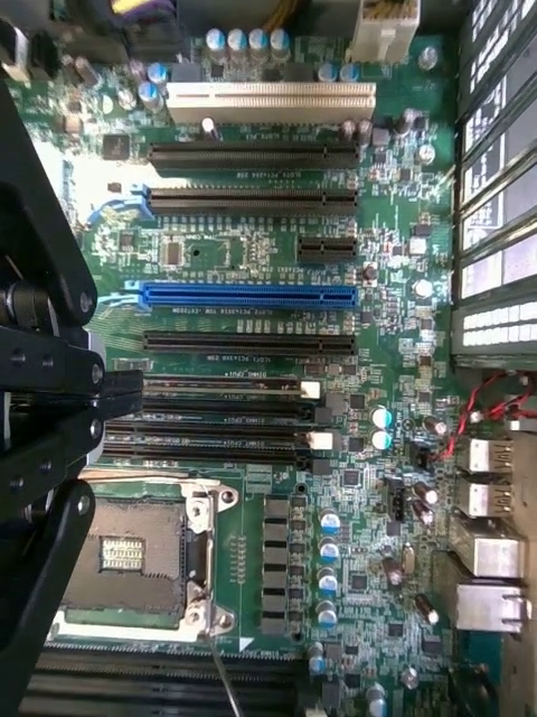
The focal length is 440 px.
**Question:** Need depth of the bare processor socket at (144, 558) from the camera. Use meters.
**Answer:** ~0.195 m

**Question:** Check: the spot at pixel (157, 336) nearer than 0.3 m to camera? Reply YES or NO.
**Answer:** YES

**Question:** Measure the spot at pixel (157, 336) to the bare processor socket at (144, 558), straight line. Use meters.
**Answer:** ~0.099 m

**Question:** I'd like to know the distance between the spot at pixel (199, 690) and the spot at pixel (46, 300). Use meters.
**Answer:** ~0.190 m

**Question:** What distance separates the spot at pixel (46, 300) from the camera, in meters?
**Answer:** ~0.096 m

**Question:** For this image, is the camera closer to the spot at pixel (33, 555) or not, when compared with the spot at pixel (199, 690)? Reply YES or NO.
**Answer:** YES

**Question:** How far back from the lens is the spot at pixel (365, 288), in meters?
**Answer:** ~0.192 m

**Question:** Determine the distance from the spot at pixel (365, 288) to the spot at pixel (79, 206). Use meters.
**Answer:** ~0.133 m

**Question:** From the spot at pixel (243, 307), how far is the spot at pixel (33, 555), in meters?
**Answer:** ~0.127 m

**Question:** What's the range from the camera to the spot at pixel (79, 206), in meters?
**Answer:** ~0.197 m

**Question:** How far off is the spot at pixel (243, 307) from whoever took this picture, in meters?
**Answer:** ~0.193 m

